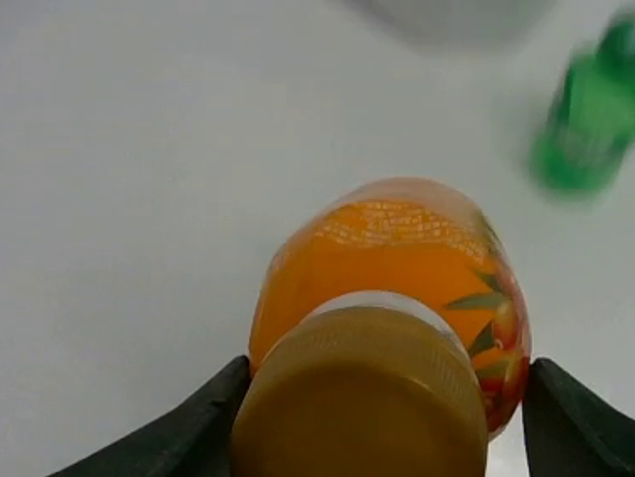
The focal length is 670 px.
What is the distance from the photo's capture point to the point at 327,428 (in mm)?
95

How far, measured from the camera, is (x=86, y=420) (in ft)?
1.510

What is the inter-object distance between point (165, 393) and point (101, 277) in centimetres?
9.8

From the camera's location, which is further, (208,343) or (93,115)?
(93,115)

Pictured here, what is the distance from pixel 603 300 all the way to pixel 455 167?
14.2 centimetres

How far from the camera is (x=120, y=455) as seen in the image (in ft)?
0.307

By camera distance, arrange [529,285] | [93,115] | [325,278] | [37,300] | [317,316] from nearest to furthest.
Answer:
[317,316] < [325,278] < [529,285] < [37,300] < [93,115]

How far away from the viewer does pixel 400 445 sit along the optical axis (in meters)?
0.094

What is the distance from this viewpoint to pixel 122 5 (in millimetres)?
569

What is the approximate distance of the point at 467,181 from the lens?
477 mm

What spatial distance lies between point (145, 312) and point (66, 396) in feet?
0.249

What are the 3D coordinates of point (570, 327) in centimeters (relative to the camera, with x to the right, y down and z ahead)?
(17.2, 6.1, 43.1)

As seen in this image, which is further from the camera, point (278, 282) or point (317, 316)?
point (278, 282)

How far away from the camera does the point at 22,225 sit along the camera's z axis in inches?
20.31

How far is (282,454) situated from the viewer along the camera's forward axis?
0.097m

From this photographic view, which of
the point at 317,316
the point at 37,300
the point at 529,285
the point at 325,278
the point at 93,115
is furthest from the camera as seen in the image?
the point at 93,115

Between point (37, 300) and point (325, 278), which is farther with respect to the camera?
point (37, 300)

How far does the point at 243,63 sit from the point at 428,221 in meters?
0.427

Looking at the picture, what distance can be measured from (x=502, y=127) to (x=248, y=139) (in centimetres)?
19.0

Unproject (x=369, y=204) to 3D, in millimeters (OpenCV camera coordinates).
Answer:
(12, -7, 143)

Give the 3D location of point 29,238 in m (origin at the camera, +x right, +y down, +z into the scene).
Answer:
(-0.207, 0.001, 0.512)

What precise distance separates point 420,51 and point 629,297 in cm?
24.4

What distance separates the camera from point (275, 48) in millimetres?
536
